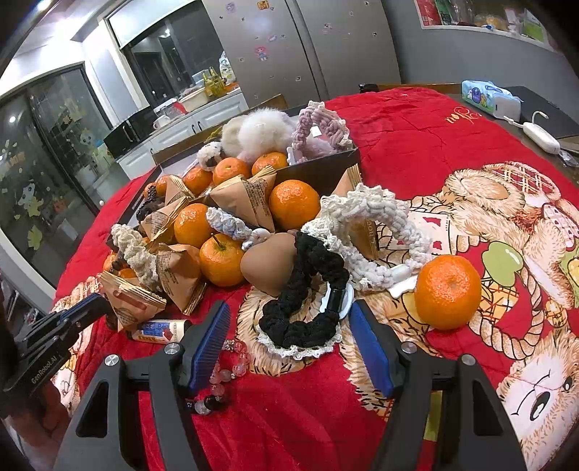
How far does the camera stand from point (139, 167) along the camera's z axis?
157.8 centimetres

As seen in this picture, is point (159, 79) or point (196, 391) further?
point (159, 79)

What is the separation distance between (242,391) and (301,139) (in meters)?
0.207

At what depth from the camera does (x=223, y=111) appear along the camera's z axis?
1.379 m

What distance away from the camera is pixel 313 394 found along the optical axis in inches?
3.77

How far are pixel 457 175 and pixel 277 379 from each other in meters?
0.229

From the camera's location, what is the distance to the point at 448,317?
0.083 meters

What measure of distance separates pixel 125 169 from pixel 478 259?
230.1cm

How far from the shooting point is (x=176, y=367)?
64mm

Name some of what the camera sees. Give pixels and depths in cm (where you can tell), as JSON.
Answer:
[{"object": "red bear-print cloth", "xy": [415, 120], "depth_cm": 25.9}, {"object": "loose tangerine", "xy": [448, 291], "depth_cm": 8.4}, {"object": "tissue pack", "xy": [488, 97]}, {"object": "pink-and-black bead bracelet", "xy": [220, 373]}, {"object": "black scrunchie", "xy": [308, 290], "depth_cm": 13.0}]

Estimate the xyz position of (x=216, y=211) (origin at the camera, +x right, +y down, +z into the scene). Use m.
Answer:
(-0.048, -0.023, 0.143)

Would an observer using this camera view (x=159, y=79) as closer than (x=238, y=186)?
No

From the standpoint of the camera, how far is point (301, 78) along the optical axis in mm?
931

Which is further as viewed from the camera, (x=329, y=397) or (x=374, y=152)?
(x=374, y=152)

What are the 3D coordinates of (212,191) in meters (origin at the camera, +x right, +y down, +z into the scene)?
(-0.054, -0.038, 0.149)

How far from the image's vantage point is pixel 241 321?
13.9 cm

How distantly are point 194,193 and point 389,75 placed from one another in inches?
50.46

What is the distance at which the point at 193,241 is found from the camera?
165 millimetres
